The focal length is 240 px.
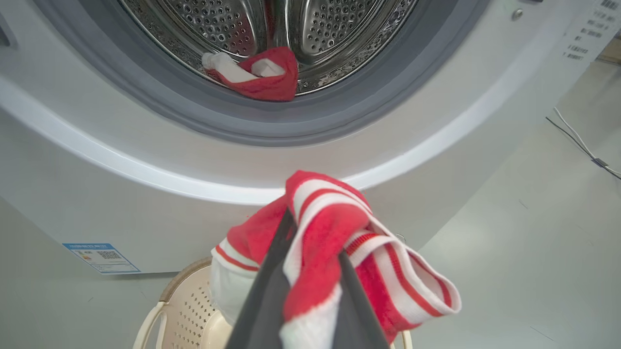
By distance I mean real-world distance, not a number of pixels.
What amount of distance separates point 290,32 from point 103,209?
17.01 inches

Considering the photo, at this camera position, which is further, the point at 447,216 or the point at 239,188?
the point at 447,216

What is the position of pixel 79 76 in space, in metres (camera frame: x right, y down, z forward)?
(-0.176, -0.084, 0.171)

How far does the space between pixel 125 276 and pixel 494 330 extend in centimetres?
68.0

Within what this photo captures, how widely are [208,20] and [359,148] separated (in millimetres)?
412

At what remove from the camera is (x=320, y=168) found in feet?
0.895

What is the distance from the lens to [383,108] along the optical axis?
22.0 cm

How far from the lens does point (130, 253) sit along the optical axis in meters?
0.326

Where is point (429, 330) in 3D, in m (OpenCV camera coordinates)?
(0.213, 0.257, 0.415)

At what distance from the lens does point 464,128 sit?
0.781 ft

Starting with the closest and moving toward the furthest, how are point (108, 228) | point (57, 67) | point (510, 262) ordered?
point (57, 67) → point (108, 228) → point (510, 262)

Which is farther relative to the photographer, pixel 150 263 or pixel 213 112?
pixel 150 263

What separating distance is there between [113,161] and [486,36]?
0.343 m

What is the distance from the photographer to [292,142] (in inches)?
9.41

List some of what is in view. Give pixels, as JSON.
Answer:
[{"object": "fabric", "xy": [398, 281]}]

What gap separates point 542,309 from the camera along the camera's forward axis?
46.9 cm

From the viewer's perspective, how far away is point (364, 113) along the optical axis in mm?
222

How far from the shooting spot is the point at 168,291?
26.8 centimetres
